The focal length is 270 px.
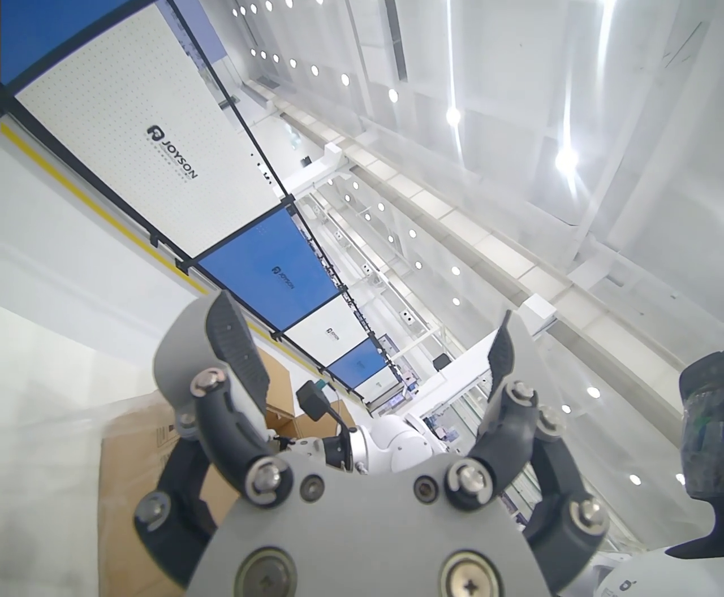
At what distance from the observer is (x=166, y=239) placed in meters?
2.13

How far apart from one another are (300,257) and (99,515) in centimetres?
276.4

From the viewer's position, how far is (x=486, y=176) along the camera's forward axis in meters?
5.33

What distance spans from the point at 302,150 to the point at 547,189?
7.06 meters

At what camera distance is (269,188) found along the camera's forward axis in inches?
91.99

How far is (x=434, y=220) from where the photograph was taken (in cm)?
651.2

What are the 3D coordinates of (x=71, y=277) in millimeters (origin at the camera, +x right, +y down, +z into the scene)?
(-1483, -107, 1250)

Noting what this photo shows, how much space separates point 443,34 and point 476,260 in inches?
166.39

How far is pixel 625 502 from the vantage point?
4.93 meters

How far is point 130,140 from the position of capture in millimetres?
1669

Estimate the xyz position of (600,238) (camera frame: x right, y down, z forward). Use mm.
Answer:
(3820, -1000, 4275)

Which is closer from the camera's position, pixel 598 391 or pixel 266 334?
pixel 266 334

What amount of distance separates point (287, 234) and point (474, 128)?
4.38m

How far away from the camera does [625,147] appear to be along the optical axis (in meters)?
3.25

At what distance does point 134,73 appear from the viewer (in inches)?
58.03

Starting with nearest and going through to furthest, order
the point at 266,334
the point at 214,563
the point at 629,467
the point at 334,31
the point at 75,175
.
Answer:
the point at 214,563 < the point at 75,175 < the point at 266,334 < the point at 629,467 < the point at 334,31

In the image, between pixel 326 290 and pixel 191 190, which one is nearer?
pixel 191 190

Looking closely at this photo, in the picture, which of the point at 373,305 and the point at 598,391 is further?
the point at 373,305

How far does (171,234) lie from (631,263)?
6074mm

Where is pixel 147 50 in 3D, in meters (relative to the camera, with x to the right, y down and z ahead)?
(-1.317, -1.471, 1.440)

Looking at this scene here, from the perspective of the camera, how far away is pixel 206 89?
171.8 cm

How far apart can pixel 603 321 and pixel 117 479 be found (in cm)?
610.9

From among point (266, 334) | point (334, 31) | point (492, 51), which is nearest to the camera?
point (266, 334)
